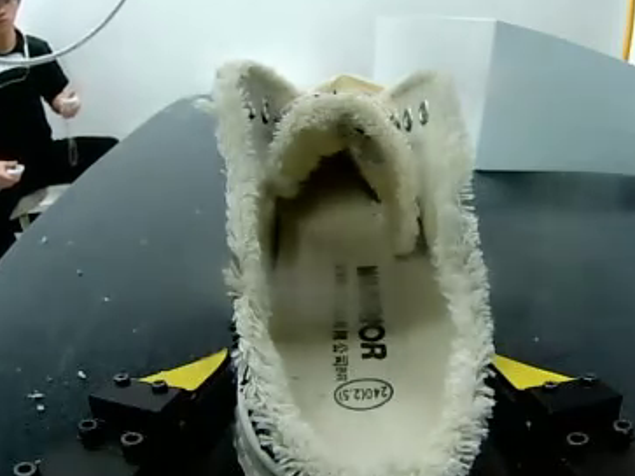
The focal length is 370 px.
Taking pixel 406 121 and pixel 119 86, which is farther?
pixel 119 86

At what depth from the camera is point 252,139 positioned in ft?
0.38

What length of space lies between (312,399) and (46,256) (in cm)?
20.3

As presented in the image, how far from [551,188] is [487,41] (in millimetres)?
147

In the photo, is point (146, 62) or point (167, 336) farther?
point (146, 62)

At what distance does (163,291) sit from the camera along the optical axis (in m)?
0.17

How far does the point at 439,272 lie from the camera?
0.10 metres

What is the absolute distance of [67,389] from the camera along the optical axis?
0.384ft

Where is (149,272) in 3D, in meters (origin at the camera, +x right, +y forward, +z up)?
(-0.091, 0.185, -0.019)

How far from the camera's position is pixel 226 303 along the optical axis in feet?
0.55

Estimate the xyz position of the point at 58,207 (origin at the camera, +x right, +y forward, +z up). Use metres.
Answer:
(-0.216, 0.251, 0.023)

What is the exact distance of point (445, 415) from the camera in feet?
0.25

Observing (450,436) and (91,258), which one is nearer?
(450,436)

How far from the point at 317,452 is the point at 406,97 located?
0.12m

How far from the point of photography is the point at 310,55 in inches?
55.18

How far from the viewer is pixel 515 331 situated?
148mm

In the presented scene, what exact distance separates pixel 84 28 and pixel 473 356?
1834 mm

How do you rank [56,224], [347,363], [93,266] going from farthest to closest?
1. [56,224]
2. [93,266]
3. [347,363]

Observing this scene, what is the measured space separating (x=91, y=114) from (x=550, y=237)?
181.5cm

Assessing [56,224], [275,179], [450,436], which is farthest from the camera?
[56,224]

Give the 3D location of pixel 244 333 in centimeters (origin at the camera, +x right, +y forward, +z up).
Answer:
(-1.9, 8.9, -2.4)

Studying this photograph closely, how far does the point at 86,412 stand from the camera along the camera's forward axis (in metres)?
0.11

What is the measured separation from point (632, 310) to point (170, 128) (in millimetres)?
497
